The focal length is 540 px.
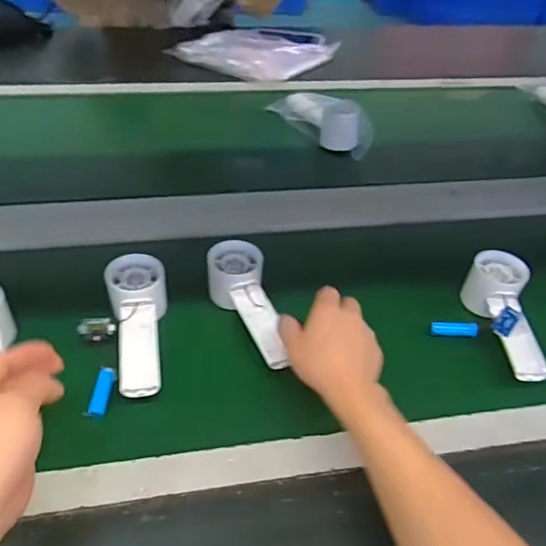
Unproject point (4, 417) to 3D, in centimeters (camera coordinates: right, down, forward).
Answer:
(-16.8, 9.1, 33.0)

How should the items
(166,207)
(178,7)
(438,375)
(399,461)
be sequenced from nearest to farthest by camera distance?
(399,461), (438,375), (166,207), (178,7)

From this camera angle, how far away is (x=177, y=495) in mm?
431

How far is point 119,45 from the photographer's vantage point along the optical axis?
126.3cm

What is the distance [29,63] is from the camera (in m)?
1.156

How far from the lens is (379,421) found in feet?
1.329

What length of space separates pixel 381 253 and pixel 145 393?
388 millimetres

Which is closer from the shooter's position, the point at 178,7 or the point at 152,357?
the point at 152,357

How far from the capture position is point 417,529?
0.349m

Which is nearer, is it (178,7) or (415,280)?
(415,280)

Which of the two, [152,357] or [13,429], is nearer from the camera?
[13,429]

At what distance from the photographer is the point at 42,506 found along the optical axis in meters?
0.414

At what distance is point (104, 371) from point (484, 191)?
660 mm

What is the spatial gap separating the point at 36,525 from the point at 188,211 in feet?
1.520

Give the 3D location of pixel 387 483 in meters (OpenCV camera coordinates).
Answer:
(0.082, 0.152, 0.378)

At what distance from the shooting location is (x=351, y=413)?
42.0cm

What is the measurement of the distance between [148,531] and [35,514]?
0.090 meters

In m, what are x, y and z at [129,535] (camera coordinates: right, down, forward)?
(-0.113, 0.207, 0.408)

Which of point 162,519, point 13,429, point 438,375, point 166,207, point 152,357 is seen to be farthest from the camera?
point 166,207

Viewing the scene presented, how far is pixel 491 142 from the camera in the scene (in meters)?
1.037

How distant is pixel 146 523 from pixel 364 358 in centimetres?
22.3

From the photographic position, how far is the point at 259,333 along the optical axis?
21.36 inches

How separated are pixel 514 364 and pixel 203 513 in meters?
0.339
